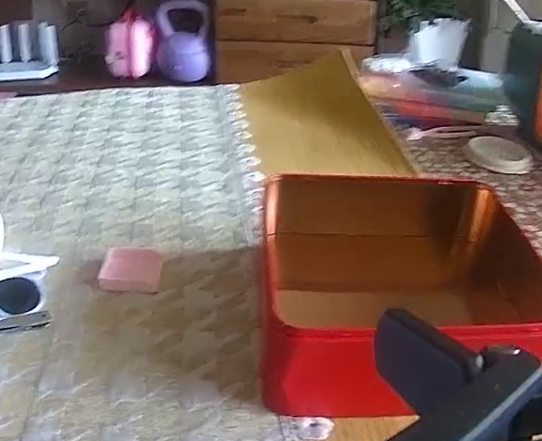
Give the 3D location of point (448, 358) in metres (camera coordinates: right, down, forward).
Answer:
(0.031, 0.024, 0.098)

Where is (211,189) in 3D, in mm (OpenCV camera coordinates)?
(-56, -29, 553)

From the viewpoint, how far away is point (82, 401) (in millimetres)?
318

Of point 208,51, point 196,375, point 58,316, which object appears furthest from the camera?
point 208,51

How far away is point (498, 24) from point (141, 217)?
1626 mm

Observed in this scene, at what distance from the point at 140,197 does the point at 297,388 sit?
284 mm

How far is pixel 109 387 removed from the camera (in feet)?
1.085

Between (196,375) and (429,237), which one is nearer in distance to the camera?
(196,375)

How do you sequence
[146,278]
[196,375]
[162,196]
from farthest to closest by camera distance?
[162,196], [146,278], [196,375]

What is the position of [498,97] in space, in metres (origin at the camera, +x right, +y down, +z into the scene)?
(0.293, -0.149, 0.709)

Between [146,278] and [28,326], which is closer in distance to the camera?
[28,326]

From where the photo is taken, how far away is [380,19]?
175.4 centimetres

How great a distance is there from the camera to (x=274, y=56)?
178.4cm

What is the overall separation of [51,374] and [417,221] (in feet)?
0.974

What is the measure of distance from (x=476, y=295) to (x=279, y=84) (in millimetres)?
468

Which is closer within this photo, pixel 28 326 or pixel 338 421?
pixel 338 421

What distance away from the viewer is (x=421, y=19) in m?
1.704

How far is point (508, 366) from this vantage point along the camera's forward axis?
8.7 cm

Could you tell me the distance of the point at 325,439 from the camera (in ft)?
1.012

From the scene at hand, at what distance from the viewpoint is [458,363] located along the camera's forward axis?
95 mm

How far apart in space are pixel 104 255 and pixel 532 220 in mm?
391

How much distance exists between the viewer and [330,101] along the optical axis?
0.733 meters

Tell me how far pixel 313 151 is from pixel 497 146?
222mm
